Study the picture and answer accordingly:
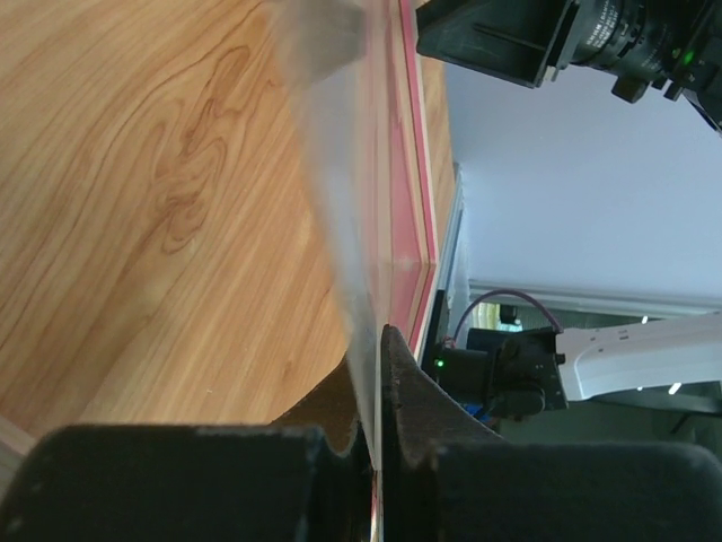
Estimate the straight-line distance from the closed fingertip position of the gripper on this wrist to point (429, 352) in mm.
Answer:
416

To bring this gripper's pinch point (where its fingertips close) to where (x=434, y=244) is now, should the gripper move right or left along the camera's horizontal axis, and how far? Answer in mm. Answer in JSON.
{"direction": "right", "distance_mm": 62}

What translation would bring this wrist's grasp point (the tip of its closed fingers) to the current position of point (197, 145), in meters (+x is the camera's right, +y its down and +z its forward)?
(-0.057, -0.058, 0.006)

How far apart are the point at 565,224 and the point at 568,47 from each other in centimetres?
49.3

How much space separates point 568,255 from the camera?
2.640 feet

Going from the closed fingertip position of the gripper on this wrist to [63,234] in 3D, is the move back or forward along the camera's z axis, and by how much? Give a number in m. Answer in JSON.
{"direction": "back", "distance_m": 0.036}

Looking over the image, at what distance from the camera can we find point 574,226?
0.75 meters

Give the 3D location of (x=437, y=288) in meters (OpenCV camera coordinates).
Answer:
(0.098, 0.022, 0.622)

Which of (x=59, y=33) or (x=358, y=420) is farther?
(x=59, y=33)

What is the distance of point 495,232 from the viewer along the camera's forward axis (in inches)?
31.66

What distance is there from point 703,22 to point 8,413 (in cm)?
41.8

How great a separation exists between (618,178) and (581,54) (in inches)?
15.37

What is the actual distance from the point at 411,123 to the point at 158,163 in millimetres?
251

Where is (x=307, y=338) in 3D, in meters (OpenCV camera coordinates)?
(-0.026, 0.033, 0.243)

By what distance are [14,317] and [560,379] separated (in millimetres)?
489

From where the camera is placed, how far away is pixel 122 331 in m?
0.13

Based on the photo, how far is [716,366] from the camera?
0.44 m

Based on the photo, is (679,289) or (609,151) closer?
(609,151)

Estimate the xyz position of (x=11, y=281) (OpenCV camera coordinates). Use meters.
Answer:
(-0.072, 0.002, 0.103)

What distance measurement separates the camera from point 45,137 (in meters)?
0.11

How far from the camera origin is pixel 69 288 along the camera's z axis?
0.379 feet

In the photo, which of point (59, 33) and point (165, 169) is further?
point (165, 169)

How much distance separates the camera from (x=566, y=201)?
719 millimetres

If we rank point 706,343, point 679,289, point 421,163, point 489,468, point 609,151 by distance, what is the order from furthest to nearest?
point 679,289
point 609,151
point 706,343
point 421,163
point 489,468

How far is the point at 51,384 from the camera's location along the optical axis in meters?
0.11

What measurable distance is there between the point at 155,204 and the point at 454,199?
1.817 feet

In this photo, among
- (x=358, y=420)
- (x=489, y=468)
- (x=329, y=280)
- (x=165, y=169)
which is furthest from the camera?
(x=329, y=280)
